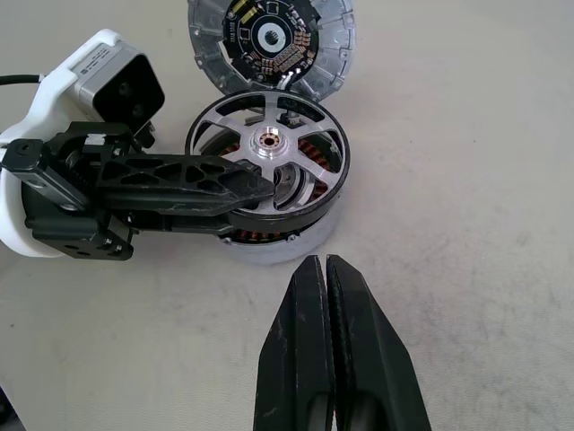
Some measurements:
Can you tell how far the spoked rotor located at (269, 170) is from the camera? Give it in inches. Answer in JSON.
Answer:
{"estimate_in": 7.4}
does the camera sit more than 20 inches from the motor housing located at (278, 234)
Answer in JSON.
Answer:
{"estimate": false}
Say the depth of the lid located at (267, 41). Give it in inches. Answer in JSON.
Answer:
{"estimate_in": 7.7}
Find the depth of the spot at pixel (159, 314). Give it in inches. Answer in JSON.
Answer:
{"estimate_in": 7.5}
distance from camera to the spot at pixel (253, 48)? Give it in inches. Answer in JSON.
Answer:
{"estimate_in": 7.9}
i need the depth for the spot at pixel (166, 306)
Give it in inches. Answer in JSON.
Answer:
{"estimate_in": 7.6}
